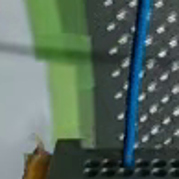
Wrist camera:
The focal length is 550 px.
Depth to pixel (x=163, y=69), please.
Roughly 429 mm.
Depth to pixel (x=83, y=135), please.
Roughly 489 mm.
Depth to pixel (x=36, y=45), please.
Roughly 464 mm.
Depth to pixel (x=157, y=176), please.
Roughly 117 mm.
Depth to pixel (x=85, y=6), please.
Roughly 429 mm.
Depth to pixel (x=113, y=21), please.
Roughly 426 mm.
